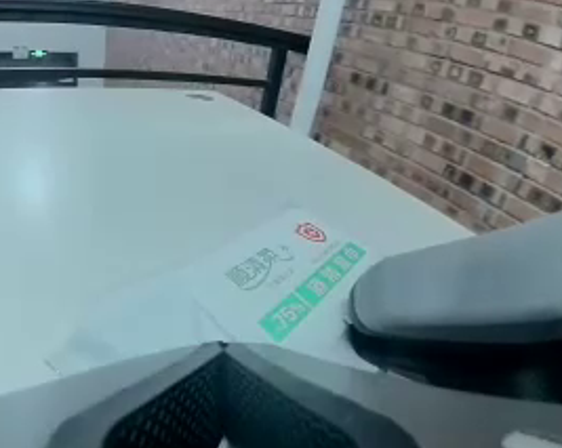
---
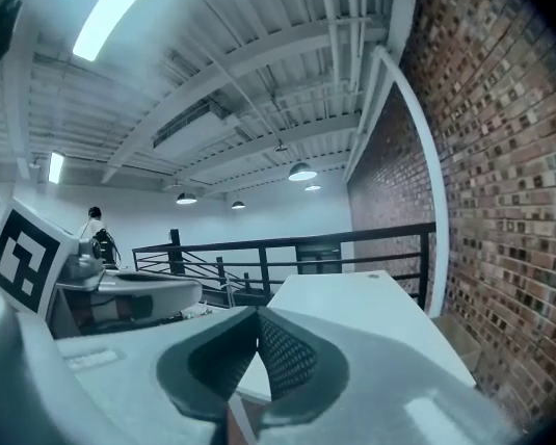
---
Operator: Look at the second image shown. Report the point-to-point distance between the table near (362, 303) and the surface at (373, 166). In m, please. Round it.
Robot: 2.86
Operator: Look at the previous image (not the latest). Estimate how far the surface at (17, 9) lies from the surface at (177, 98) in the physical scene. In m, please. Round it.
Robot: 0.60
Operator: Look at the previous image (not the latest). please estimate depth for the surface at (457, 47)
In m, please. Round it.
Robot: 0.91
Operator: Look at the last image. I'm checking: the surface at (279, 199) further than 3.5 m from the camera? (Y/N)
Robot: Y.
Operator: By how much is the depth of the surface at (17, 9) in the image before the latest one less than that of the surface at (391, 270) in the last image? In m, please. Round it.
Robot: 1.65
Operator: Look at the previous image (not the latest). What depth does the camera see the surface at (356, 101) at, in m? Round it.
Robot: 1.26
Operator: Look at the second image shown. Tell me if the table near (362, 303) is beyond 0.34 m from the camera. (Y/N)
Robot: Y.
